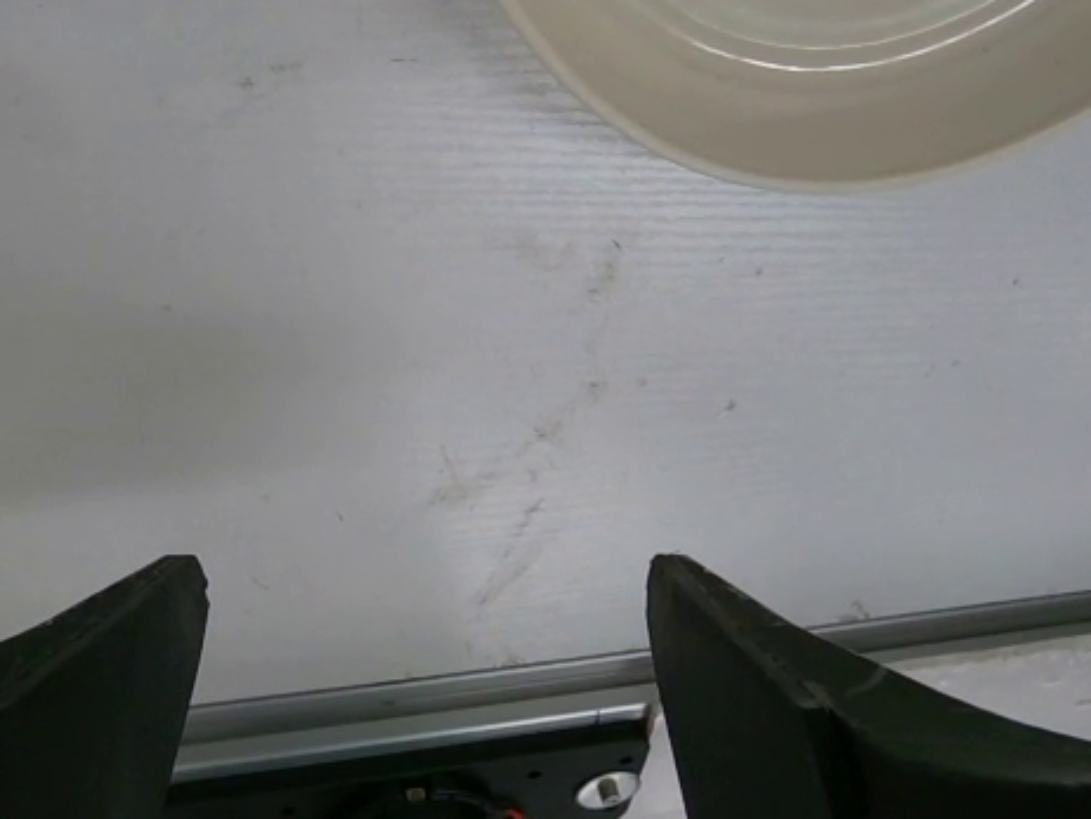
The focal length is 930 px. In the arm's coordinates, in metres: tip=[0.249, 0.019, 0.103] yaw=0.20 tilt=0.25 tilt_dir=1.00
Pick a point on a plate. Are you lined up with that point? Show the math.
Plate: at (796, 41)
Where the gripper would land: (360, 291)
Offset right in the image ≈ 0.096 m
Offset up in the image ≈ 0.052 m
Image right, in the arm's axes = (cos(yaw), sin(yaw)) = (cos(0.20), sin(0.20)) = (0.980, 0.199)
Image up, in the arm's axes = (-sin(yaw), cos(yaw)) = (-0.199, 0.980)
Move = offset right × image right + offset up × image up = 0.096 × (0.980, 0.199) + 0.052 × (-0.199, 0.980) = (0.084, 0.070) m
Goal = tip + move = (0.249, 0.019) + (0.084, 0.070) = (0.333, 0.089) m
Distance to move = √(0.084² + 0.070²) = 0.109 m
Lined up (within 0.02 m)? 0.109 ≥ 0.02, so no
